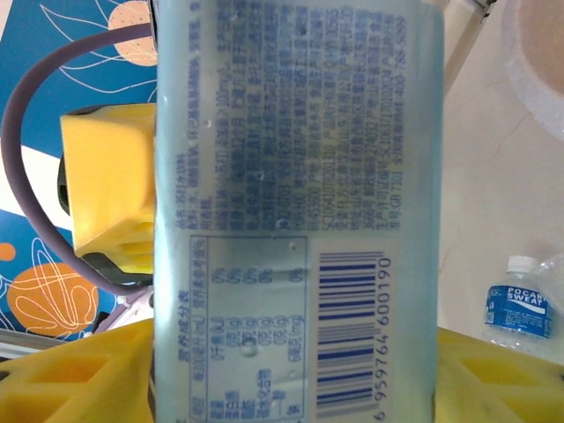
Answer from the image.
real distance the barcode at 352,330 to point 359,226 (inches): 0.8
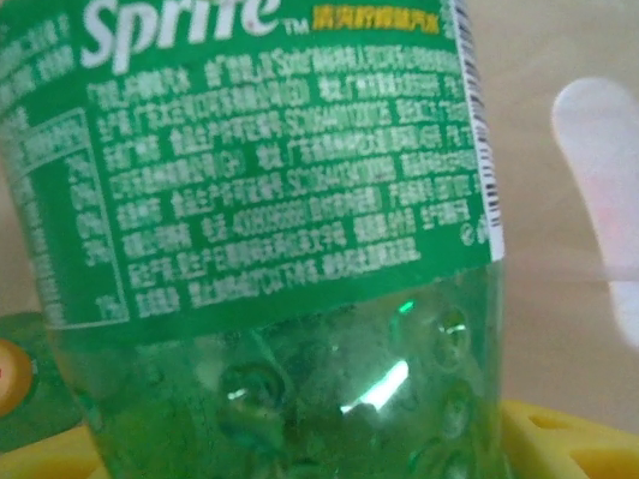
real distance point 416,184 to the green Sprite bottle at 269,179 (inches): 0.8
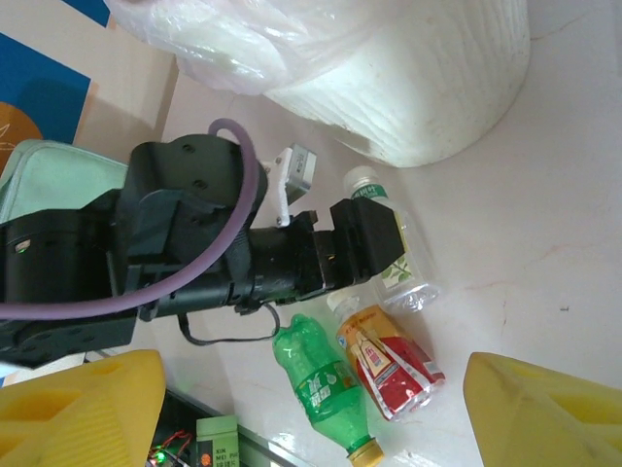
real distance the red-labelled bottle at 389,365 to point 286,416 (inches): 7.2
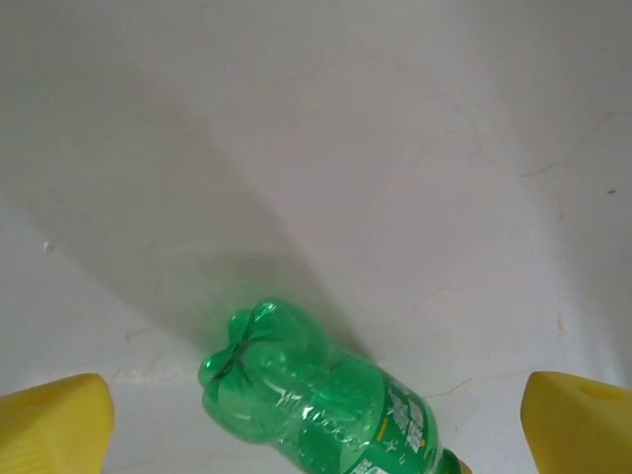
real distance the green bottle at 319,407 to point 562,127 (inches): 9.2
